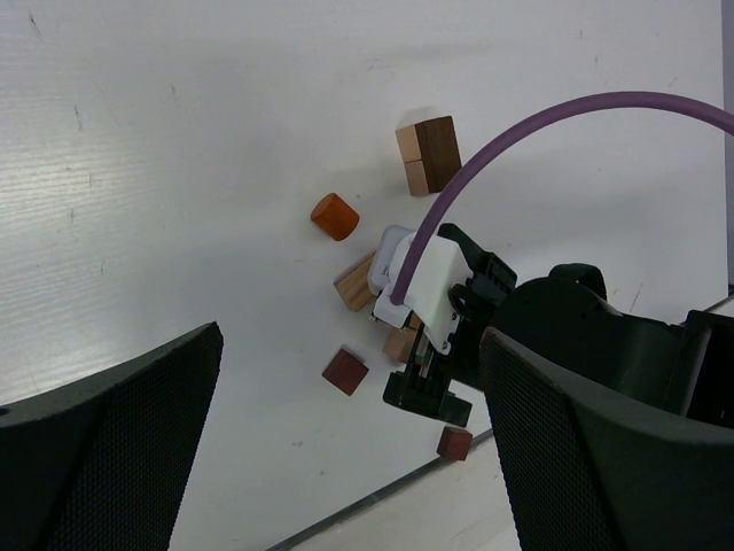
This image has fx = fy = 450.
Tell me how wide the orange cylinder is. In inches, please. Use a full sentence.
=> The real-world width of the orange cylinder is close to 1.3 inches.
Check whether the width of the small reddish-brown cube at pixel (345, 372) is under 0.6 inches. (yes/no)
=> no
